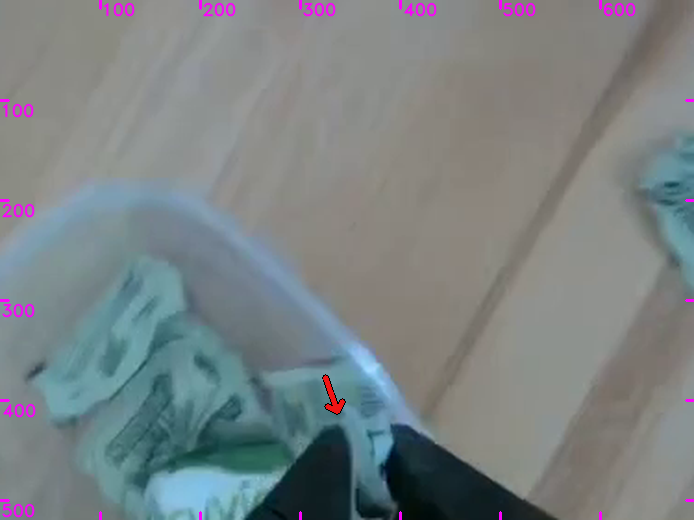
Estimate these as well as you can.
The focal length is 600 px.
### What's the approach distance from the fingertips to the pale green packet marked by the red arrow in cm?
3.3 cm

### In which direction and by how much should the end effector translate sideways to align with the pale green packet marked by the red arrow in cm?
0.3 cm left

